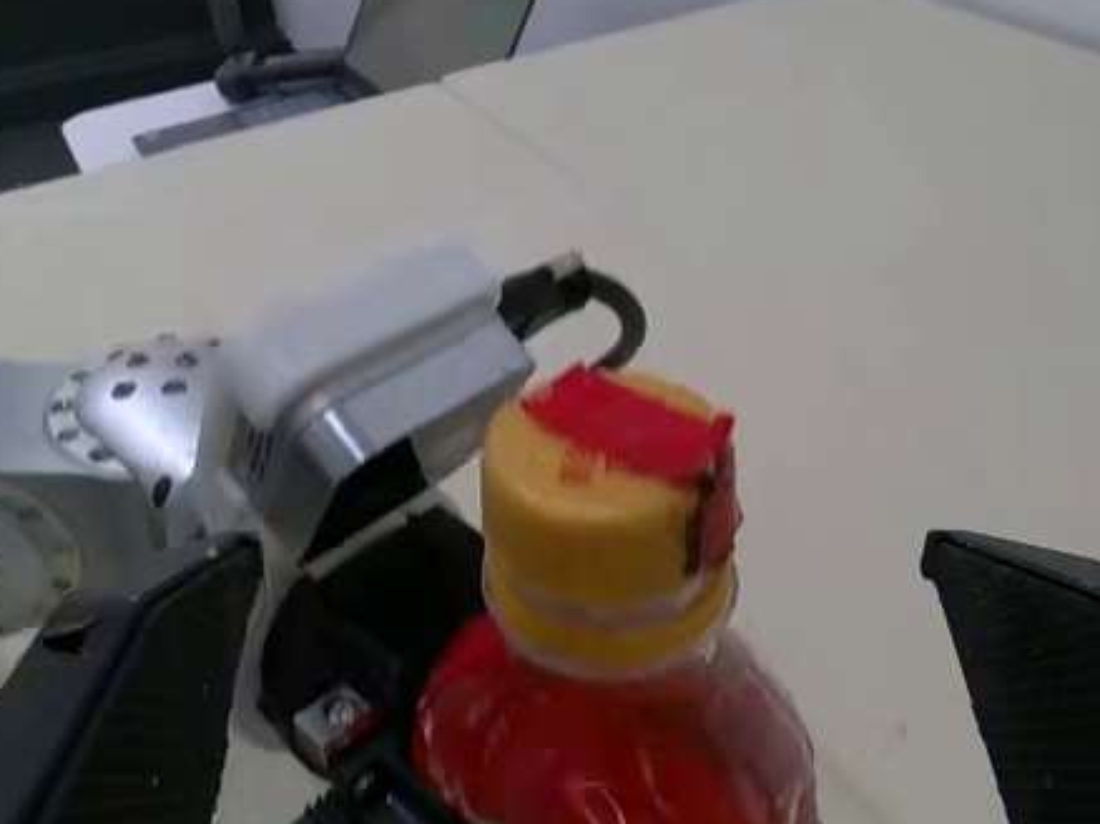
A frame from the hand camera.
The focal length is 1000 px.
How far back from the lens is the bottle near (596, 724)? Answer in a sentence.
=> The distance from the camera to the bottle near (596, 724) is 12.3 cm.
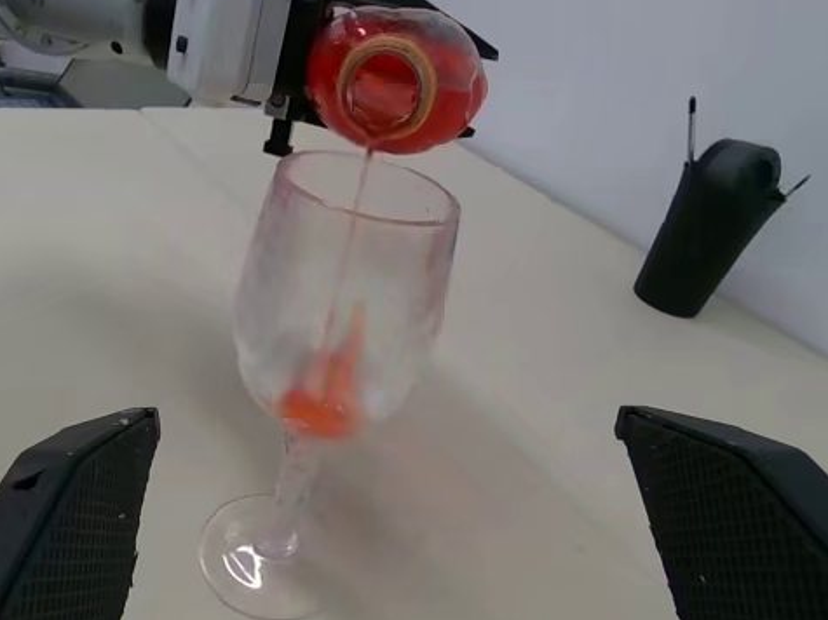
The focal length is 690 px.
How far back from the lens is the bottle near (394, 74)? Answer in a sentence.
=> The distance from the camera to the bottle near (394, 74) is 23.9 cm.
